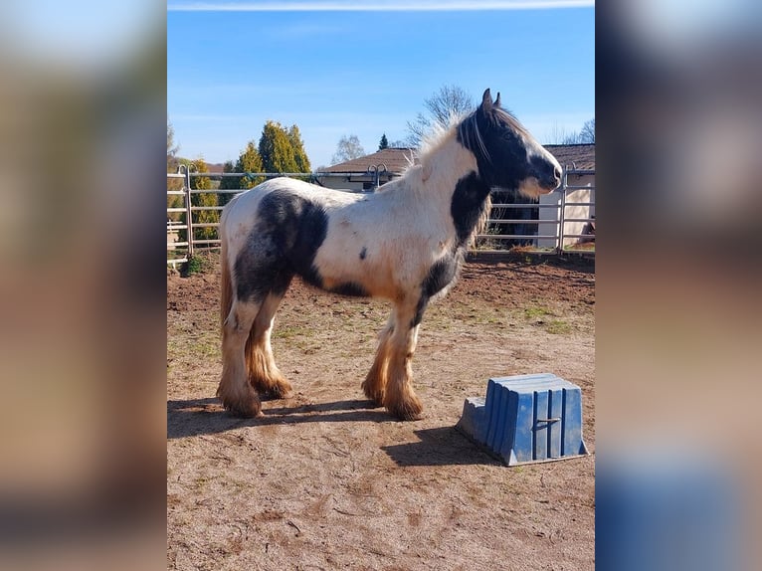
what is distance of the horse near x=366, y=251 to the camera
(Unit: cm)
393.6 cm.
